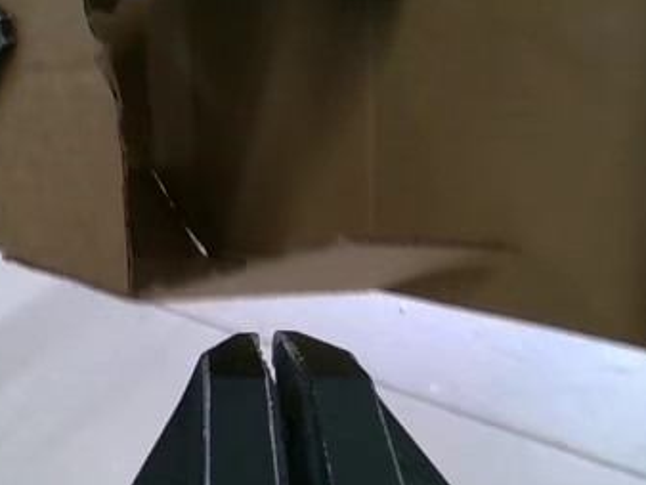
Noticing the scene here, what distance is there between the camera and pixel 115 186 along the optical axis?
5.47 inches

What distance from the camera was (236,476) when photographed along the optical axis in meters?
0.065

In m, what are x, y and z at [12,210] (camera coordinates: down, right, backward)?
(-0.008, -0.072, -0.168)

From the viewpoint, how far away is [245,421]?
0.235 ft

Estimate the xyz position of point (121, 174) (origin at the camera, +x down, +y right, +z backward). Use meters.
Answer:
(-0.013, -0.037, -0.137)

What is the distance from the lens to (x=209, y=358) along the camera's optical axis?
83 millimetres

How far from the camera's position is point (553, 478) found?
11.84 inches

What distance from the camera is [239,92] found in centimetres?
16.6

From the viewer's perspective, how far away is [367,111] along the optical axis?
149 mm

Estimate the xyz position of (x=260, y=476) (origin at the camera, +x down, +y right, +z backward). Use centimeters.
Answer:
(2.1, -0.6, -6.5)

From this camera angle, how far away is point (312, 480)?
68 millimetres

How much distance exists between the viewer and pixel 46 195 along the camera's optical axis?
156mm
